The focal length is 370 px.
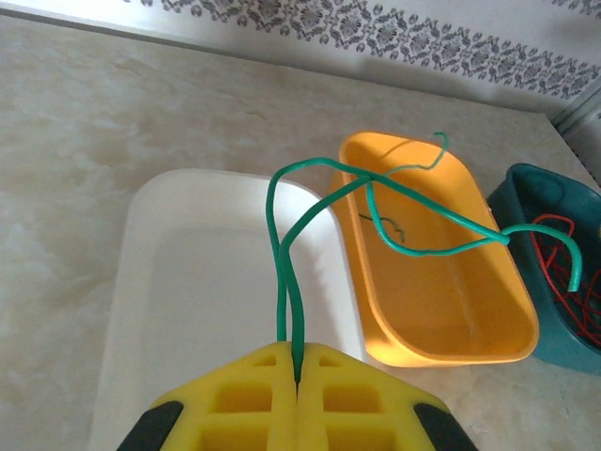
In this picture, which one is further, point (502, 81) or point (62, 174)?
point (502, 81)

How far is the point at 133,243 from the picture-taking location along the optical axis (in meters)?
0.270

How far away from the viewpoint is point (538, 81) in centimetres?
65.8

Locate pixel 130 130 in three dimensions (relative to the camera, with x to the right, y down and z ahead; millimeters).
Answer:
(-170, -103, 383)

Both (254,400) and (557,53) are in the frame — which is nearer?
(254,400)

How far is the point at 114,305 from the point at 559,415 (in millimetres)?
405

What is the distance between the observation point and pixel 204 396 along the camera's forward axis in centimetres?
6.7

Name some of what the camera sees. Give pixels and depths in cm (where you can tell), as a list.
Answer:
- green cable (270, 211)
- white tray (211, 315): 29.9 cm
- orange tray (451, 301): 38.1 cm

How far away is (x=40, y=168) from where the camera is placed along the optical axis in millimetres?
327

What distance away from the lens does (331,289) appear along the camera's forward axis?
1.004 feet

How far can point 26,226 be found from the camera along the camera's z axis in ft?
0.968

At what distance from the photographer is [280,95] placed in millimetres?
492

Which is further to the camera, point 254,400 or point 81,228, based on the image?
point 81,228

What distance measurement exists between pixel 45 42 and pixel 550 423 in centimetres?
65.7

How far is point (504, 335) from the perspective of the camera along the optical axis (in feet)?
1.095

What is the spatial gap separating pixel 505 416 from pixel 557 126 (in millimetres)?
653

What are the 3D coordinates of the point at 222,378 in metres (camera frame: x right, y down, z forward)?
(-0.014, 0.030, 0.073)

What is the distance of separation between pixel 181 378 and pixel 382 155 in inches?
12.11
